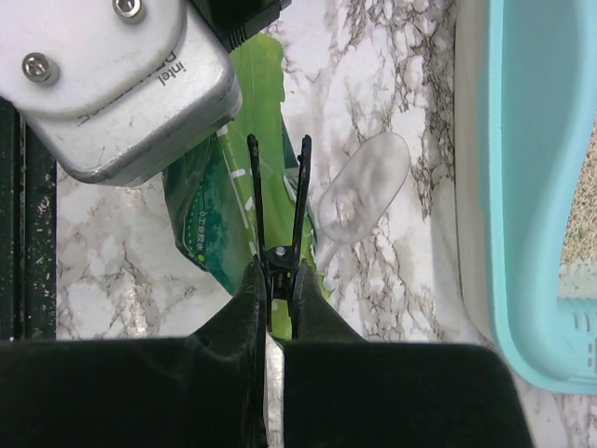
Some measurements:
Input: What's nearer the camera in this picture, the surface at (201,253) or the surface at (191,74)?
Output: surface at (191,74)
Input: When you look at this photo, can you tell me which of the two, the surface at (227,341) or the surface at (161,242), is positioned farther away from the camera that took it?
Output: surface at (161,242)
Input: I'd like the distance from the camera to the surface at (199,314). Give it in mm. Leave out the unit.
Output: 367
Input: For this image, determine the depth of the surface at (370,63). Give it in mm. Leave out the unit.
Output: 401
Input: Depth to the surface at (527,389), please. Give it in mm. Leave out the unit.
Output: 431
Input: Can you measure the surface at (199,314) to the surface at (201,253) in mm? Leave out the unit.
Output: 140
